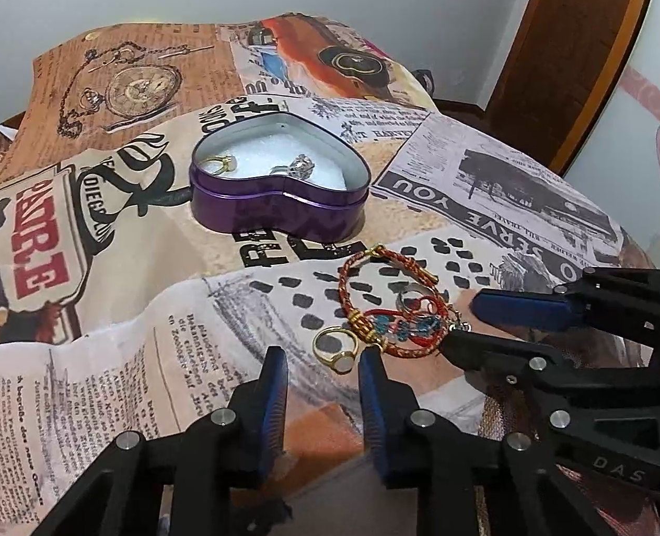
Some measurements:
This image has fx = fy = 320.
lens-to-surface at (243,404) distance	0.081 meters
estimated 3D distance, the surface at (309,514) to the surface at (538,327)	0.136 meters
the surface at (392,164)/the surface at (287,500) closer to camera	The surface at (287,500)
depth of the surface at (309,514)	0.081 meters
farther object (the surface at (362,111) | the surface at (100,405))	The surface at (362,111)
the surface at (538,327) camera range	0.137 meters
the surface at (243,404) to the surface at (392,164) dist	0.215 meters
